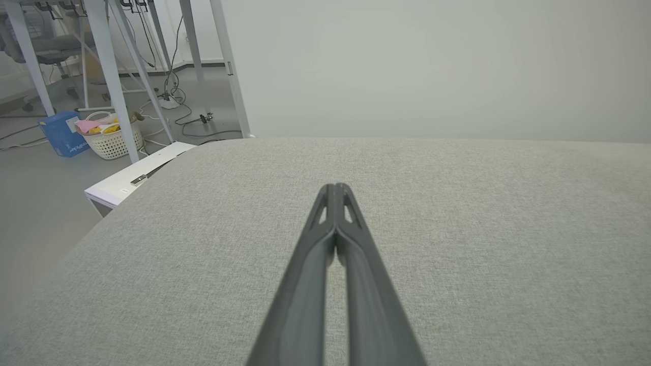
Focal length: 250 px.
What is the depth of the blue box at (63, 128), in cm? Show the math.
Real size ≈ 23.0 cm
Edges: (57, 113), (73, 155)
Apparent size = √((73 - 57)² + (155 - 113)²) = 45 px
Depth = focal length · real size / apparent size = 250 · 23.0 / 45 = 127.8 cm
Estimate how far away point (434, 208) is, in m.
0.290
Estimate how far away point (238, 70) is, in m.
0.667
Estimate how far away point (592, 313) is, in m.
0.188
